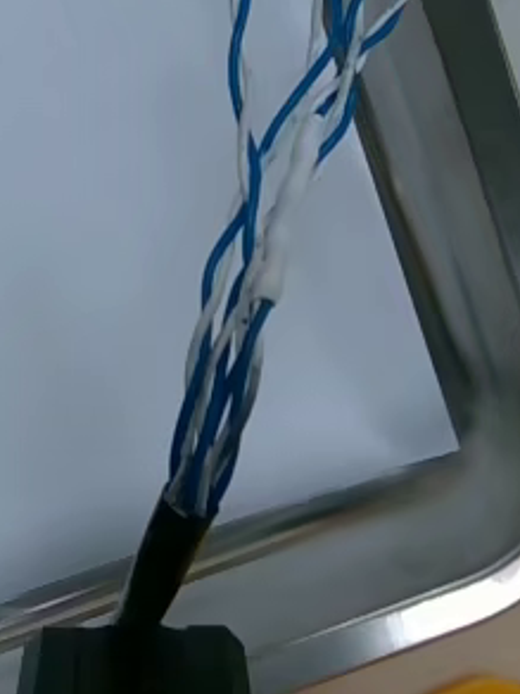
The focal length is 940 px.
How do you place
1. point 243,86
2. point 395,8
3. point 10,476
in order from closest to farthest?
point 395,8 < point 243,86 < point 10,476

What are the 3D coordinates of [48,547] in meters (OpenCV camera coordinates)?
(-0.050, 0.047, 0.224)

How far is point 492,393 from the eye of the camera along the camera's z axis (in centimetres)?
21.7

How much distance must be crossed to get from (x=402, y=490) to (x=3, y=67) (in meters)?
0.130

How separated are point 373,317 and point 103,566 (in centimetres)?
8.6

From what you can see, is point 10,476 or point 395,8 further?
point 10,476

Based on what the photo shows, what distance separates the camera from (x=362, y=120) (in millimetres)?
201

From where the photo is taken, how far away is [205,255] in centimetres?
20.7

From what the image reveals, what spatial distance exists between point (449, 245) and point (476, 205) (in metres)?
0.018

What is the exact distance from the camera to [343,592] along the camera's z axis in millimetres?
214

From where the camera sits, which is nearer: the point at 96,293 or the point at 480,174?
the point at 480,174

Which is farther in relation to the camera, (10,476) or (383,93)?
(10,476)

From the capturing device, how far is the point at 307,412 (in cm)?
22.3

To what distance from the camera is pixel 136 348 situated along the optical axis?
0.211 meters

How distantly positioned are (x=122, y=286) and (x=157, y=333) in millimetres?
14

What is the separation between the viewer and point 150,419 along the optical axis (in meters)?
0.217

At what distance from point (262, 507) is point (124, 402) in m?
0.041

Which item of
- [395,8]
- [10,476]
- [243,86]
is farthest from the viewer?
[10,476]

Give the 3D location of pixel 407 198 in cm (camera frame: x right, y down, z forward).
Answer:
(3.2, -3.2, 20.6)

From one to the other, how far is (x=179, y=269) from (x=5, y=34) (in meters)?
0.063

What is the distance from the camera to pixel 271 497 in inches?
8.97

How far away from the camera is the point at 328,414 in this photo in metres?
0.224

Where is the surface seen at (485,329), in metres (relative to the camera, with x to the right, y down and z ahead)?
(0.048, -0.005, 0.210)
